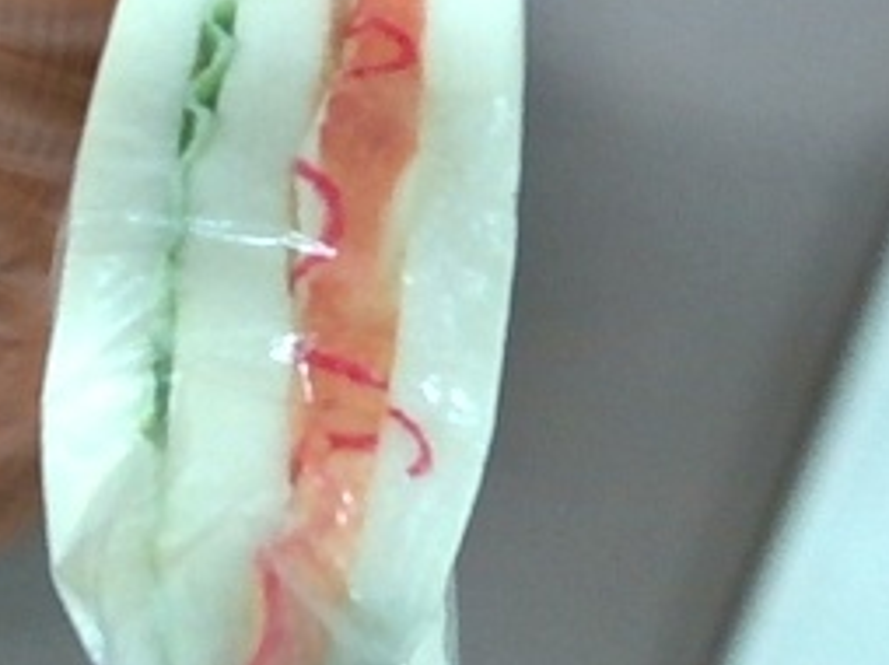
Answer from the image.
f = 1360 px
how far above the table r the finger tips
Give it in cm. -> About 18 cm
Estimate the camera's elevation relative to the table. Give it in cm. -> About 32 cm
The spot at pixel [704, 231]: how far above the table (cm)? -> About 0 cm
